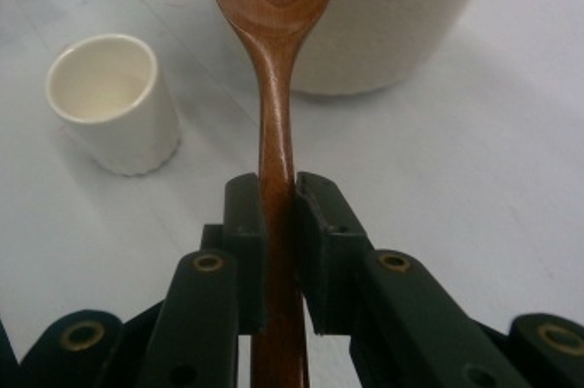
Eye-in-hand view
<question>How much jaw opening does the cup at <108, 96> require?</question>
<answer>about 57 millimetres</answer>
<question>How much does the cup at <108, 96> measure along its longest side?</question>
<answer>about 83 millimetres</answer>
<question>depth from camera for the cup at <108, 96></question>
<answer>about 242 millimetres</answer>
